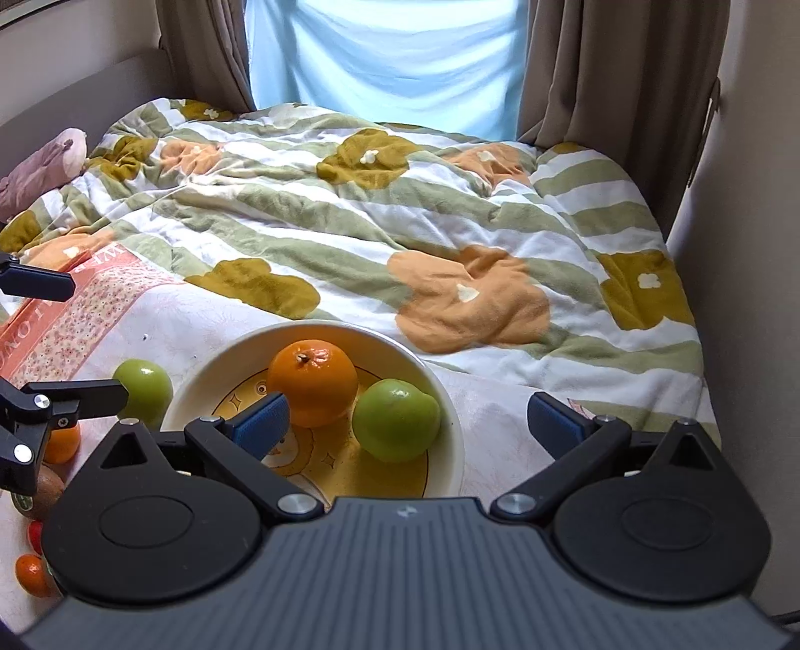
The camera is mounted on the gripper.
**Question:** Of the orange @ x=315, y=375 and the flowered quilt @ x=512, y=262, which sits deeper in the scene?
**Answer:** flowered quilt

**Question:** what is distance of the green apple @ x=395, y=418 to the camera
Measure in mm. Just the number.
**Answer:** 211

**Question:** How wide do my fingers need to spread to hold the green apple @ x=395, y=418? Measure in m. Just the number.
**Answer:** 0.052

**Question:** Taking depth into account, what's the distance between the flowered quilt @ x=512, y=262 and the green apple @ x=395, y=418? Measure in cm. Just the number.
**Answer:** 51.1

